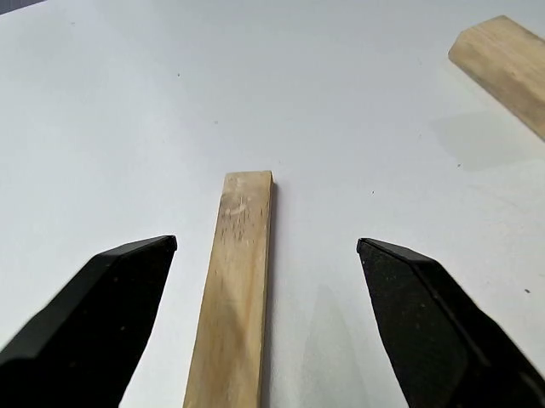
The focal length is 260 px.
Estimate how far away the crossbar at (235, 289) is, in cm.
11.3
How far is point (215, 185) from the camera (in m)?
0.158
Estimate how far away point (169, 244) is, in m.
0.092
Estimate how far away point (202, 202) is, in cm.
15.3
